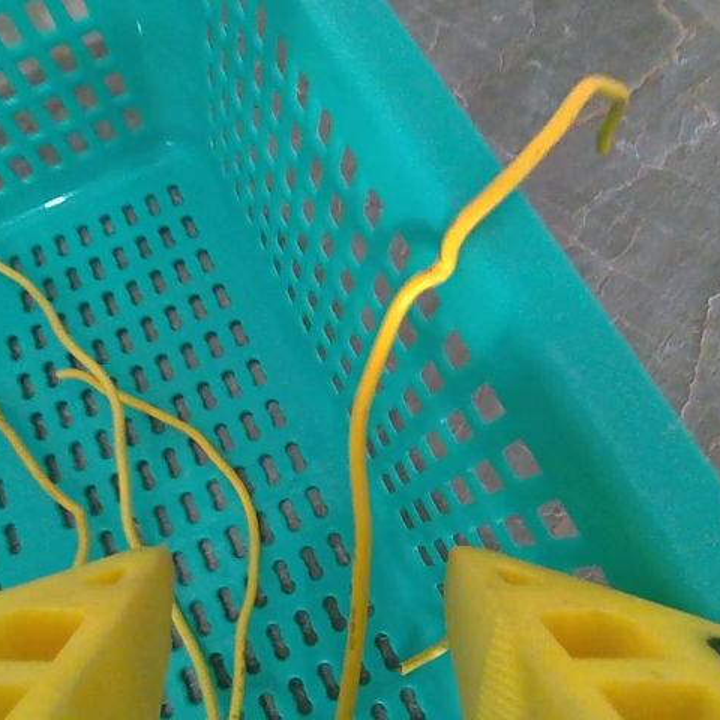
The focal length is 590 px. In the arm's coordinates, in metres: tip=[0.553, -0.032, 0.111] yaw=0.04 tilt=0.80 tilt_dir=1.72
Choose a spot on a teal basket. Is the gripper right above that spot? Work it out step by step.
Teal basket: at (543, 377)
Where the gripper would land: (342, 570)
Offset right in the picture ≈ 0.035 m
Offset up in the picture ≈ 0.027 m
Picture right, in the arm's axes = (cos(yaw), sin(yaw)) = (cos(0.04), sin(0.04)) = (0.999, 0.040)
Picture up, in the arm's axes = (-sin(yaw), cos(yaw)) = (-0.040, 0.999)
Move = offset right × picture right + offset up × picture up = 0.035 × (0.999, 0.040) + 0.027 × (-0.040, 0.999) = (0.034, 0.028) m
Target = tip + move = (0.553, -0.032) + (0.034, 0.028) = (0.587, -0.004) m
Distance to move = √(0.034² + 0.028²) = 0.044 m
Lined up (within 0.02 m)? 0.044 ≥ 0.02, so no
